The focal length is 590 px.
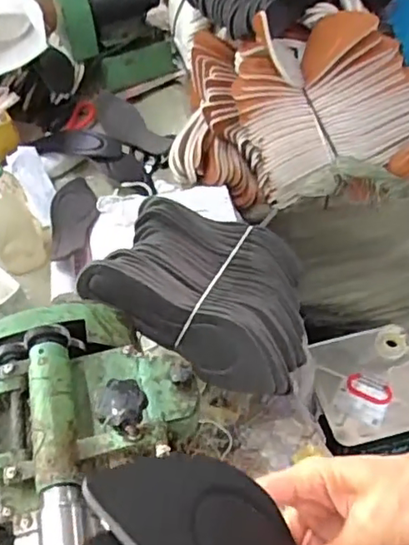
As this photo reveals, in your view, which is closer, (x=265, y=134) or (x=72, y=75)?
(x=265, y=134)

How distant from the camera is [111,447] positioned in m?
0.472

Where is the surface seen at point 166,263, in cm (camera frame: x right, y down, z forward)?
(-4.9, -1.1, 75.8)

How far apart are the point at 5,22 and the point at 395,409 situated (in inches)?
38.69

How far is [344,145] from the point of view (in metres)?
0.930

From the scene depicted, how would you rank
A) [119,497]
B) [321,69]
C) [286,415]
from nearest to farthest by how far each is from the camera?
1. [119,497]
2. [286,415]
3. [321,69]

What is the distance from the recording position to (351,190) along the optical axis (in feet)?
3.240

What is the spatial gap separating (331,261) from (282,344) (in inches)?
18.18

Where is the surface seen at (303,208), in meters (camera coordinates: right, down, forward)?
(0.173, -0.110, 1.036)

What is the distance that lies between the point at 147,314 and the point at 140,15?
0.785 metres

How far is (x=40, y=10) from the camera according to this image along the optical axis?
1.003 metres

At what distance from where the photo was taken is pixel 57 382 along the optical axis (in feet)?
1.647

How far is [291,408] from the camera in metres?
0.761

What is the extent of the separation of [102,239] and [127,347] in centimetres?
43.9

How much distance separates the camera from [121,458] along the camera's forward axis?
48.1 cm

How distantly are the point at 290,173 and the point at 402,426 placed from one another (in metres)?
0.522

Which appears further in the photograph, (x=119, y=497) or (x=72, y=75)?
(x=72, y=75)

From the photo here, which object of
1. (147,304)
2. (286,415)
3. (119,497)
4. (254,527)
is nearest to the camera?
(119,497)

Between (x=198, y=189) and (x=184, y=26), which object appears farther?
(x=184, y=26)

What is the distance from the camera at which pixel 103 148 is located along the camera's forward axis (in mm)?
1084

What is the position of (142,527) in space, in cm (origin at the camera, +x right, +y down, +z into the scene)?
(-2.7, 11.0, 25.0)

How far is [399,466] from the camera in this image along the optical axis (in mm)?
324

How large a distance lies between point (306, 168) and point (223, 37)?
0.825 ft
